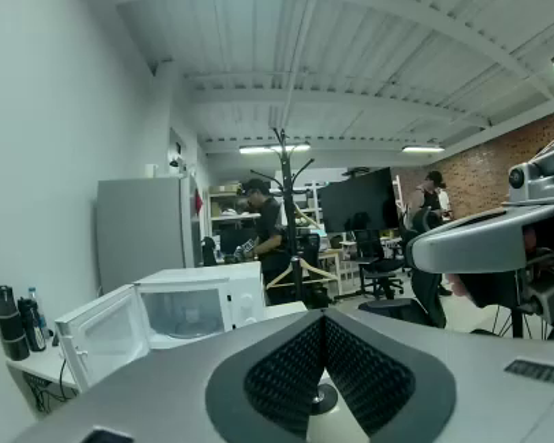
[request] How much farther off is the spot at x=160, y=93 than the microwave near x=189, y=302? Roughly is fine.
[reply] The spot at x=160, y=93 is farther by 0.8 meters.
[request] Compute the depth of the spot at x=480, y=149 in camera coordinates. Roughly is fine.
[reply] Roughly 3.0 meters from the viewpoint.
[request] Estimate the true distance between the microwave near x=189, y=302 and the spot at x=495, y=183. Roughly is fine.
[reply] Roughly 5.5 meters in a straight line.
[request] Now find how far the spot at x=460, y=78 is from the spot at x=359, y=261. Roughly is fine.
[reply] My estimate is 3.0 meters.
[request] Camera-to-spot at x=382, y=64 range? Roughly is fine.
[reply] Looks like 1.8 meters.
[request] What's farther from the viewpoint: the spot at x=460, y=78 or the spot at x=495, y=183?
[reply] Looks like the spot at x=495, y=183.
